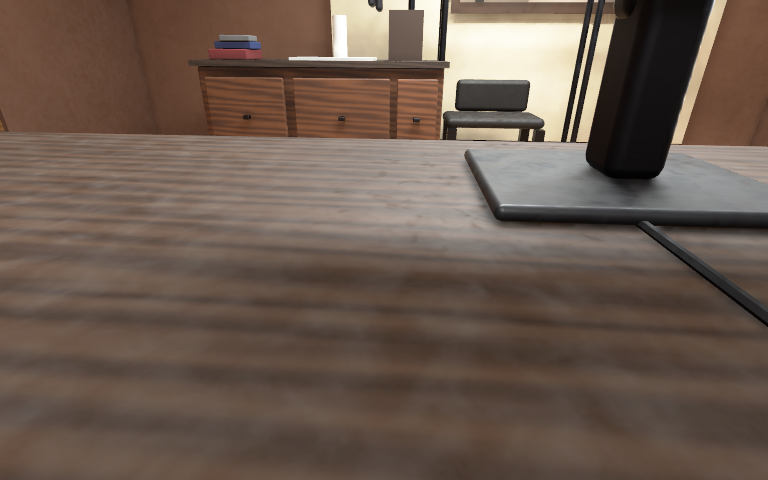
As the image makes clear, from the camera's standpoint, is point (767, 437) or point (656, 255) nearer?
point (767, 437)

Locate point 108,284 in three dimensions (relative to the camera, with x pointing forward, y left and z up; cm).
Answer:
(34.5, 23.7, -3.8)

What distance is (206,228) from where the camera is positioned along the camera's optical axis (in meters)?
0.456

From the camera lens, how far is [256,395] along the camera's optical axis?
9.23 inches

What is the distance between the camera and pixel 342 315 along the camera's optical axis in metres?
0.307

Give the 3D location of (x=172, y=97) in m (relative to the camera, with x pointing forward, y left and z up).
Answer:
(4.091, 2.157, 1.453)

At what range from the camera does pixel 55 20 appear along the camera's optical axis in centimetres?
300.6

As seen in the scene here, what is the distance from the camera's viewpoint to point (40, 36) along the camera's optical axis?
288.9 centimetres

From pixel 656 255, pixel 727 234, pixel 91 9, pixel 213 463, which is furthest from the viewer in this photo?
pixel 91 9

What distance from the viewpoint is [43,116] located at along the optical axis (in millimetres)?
2934

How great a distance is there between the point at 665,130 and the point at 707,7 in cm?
13.9

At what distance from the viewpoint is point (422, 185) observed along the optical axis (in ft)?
2.001

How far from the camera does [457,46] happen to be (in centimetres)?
357.7

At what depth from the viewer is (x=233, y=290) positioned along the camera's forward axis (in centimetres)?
33.8

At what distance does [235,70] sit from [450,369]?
308.4 cm

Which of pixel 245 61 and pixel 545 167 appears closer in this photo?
pixel 545 167

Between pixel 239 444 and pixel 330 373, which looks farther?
pixel 330 373

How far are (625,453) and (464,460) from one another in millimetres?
82

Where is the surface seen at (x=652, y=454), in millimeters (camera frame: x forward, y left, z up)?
(202, -135, -108)

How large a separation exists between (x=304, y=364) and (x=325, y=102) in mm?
2804

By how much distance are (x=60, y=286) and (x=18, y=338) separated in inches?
2.82

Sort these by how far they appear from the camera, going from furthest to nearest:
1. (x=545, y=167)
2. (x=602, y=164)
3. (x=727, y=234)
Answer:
(x=545, y=167)
(x=602, y=164)
(x=727, y=234)

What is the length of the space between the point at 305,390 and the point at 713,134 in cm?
503.2
